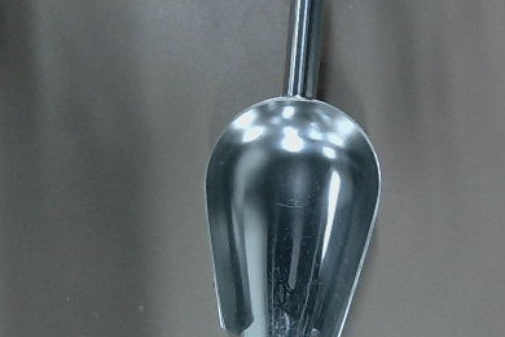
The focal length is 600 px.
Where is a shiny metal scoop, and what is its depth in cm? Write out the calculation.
Pixel: (293, 182)
Edges: (224, 131), (363, 131)
Apparent span = 363 - 224 = 139 px
Actual span ≈ 7.5 cm
Depth = focal length · actual span / apparent span = 600 · 7.5 / 139 = 32.4 cm
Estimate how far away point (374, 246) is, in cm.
37.2
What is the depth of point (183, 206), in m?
0.364
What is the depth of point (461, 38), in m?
0.377
